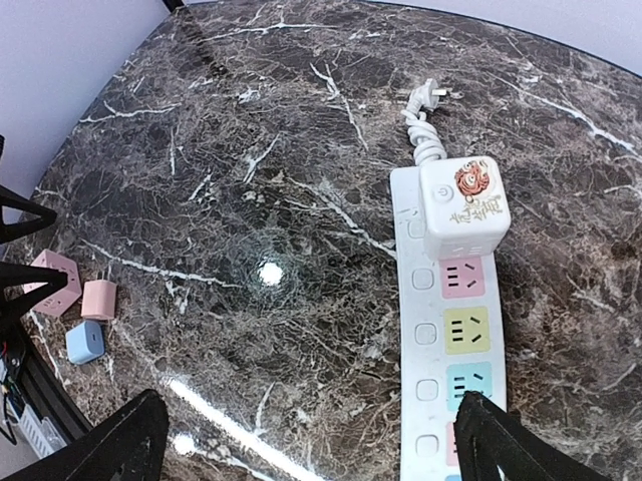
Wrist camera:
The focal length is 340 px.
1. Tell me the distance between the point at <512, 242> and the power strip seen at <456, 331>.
~104mm
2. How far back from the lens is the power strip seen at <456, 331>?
Its depth is about 232mm.
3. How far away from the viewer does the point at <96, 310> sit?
Maybe 332mm.
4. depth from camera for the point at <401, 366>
I'd say 236mm.
